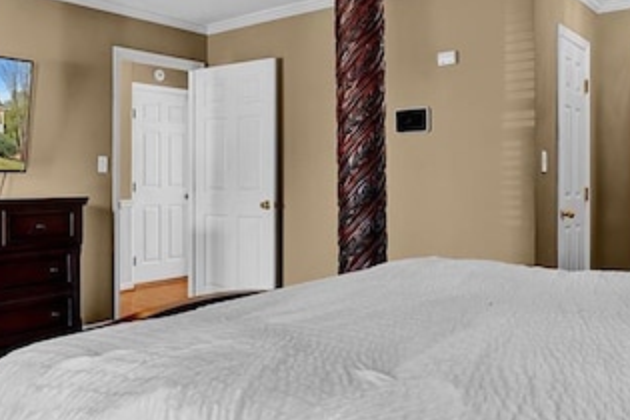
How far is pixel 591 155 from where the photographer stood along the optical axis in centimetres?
525

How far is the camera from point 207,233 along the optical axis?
5607 millimetres

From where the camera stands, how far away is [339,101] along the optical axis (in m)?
3.26

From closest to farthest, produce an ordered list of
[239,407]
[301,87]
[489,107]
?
[239,407]
[489,107]
[301,87]

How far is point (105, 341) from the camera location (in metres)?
1.26

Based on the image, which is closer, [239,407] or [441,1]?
[239,407]

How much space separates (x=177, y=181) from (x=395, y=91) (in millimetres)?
3323

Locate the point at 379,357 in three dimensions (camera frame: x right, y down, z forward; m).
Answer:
(0.11, 0.26, 1.19)

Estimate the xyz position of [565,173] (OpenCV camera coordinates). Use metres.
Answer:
(1.65, -0.25, 4.64)

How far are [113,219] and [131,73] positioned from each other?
95.1 inches

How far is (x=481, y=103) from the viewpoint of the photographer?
437cm

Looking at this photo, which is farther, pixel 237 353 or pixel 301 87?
pixel 301 87

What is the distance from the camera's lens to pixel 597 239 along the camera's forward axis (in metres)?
5.42

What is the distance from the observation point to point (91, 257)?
479cm

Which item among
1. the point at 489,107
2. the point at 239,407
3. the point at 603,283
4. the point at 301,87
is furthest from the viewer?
the point at 301,87

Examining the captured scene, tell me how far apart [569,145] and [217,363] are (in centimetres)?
416

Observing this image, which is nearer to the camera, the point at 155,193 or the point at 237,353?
the point at 237,353

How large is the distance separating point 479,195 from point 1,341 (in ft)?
10.2

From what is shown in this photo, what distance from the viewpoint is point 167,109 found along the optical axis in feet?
23.5

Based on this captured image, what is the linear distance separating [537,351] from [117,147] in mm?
4272

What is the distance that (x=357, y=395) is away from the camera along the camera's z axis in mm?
973

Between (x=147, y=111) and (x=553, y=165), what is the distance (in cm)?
426

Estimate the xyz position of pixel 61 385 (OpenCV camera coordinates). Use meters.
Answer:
(-0.44, 0.30, 1.09)
